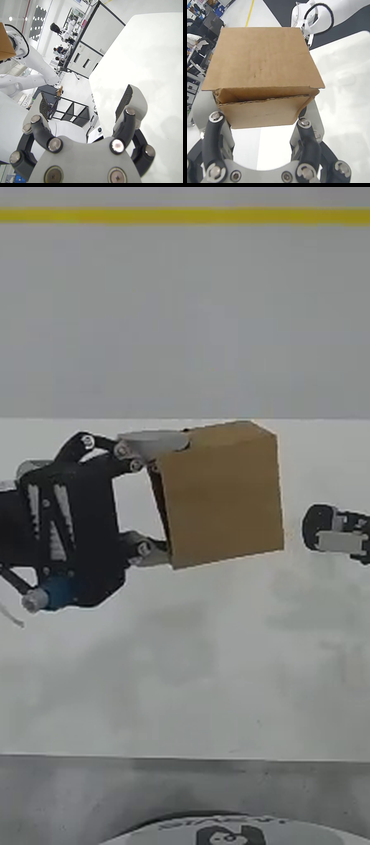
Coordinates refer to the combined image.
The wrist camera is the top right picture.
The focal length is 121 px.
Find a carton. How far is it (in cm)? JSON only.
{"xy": [260, 69], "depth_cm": 9.1}
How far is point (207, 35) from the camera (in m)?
3.98
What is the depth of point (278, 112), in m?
0.11
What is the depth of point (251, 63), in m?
0.10
